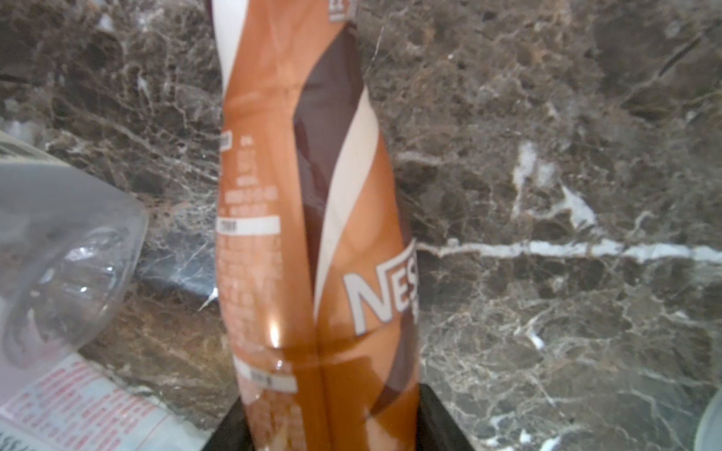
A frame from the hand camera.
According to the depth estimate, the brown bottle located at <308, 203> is 56 millimeters from the camera.
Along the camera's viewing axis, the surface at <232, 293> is 60 millimeters out.
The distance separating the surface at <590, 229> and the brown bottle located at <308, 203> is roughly 127 millimeters.
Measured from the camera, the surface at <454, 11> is 108 millimeters away.
